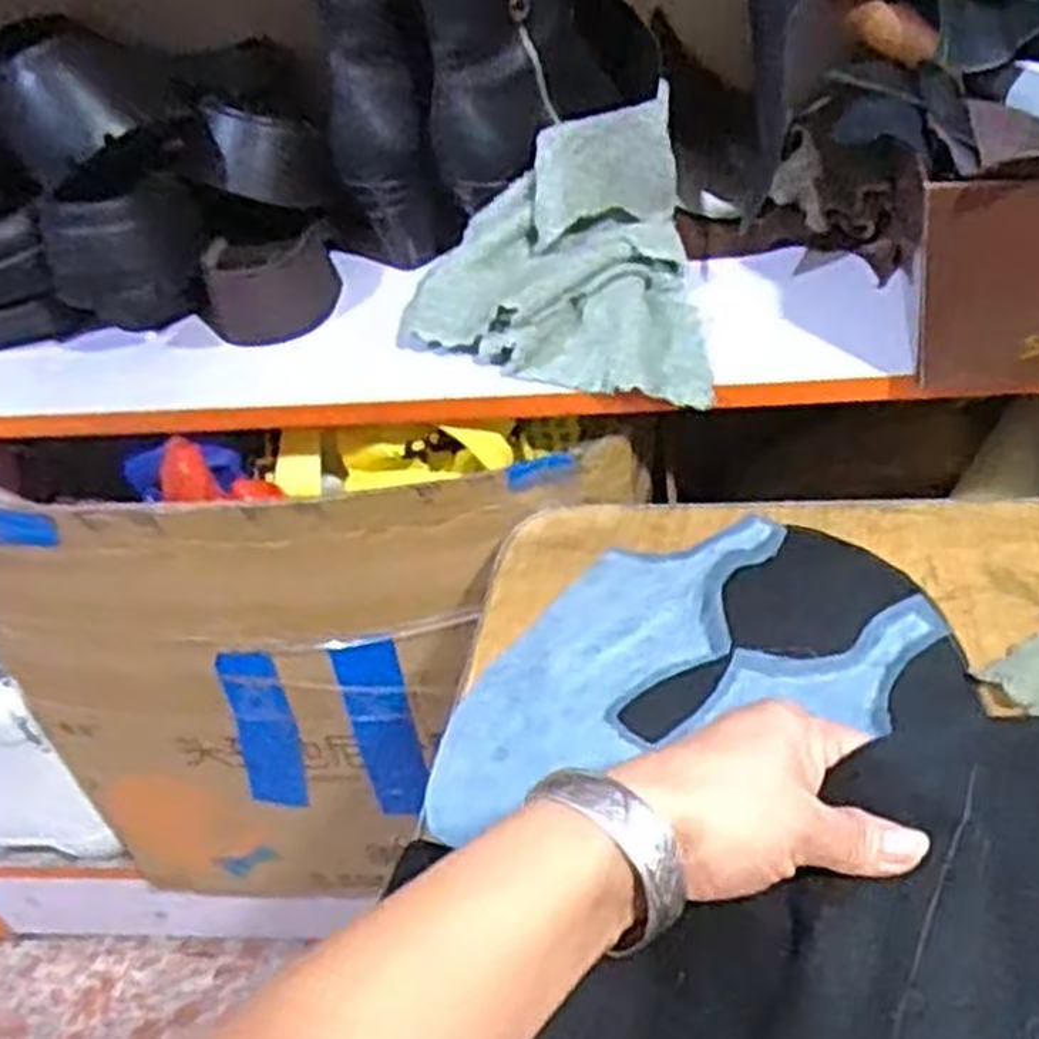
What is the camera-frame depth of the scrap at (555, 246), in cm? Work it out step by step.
Edges: (661, 80), (661, 401)
True size parallel to the image plane ≈ 19.2 cm
Apparent size = 401 − 80 = 321 px
Focal length ≈ 1110 px
Depth = focal length × true size / apparent size = 1110 × 19.2 / 321 = 66.4 cm
